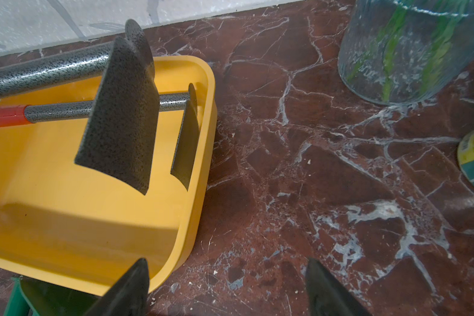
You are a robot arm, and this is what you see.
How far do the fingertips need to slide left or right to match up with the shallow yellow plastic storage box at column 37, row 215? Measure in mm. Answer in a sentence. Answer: Centering the tool tip on the shallow yellow plastic storage box at column 37, row 215 calls for a sideways translation of 282 millimetres to the left.
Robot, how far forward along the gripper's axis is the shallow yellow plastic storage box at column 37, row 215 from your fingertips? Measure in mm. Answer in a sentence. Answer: The along-axis distance from the fingertips to the shallow yellow plastic storage box at column 37, row 215 works out to 166 millimetres.
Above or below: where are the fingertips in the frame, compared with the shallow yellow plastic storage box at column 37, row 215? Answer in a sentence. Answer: In the frame, the fingertips are below the shallow yellow plastic storage box at column 37, row 215.
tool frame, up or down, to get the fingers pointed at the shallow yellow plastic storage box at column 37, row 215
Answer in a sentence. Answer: In the gripper's own frame, pointing straight at the shallow yellow plastic storage box at column 37, row 215 requires the gripper to move down.
